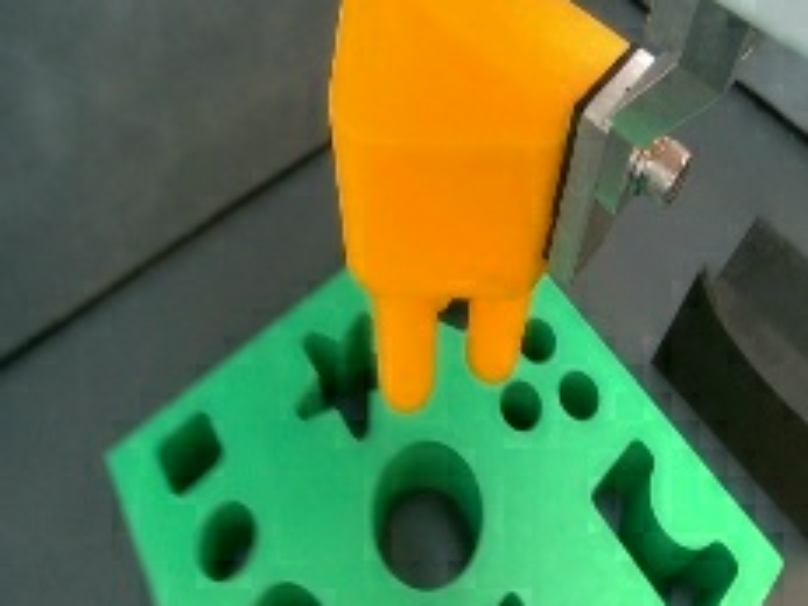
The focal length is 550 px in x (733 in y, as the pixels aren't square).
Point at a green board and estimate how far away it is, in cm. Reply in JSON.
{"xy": [606, 558], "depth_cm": 24.5}
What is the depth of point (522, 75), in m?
0.12
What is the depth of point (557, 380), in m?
0.28
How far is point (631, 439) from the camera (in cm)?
27.2
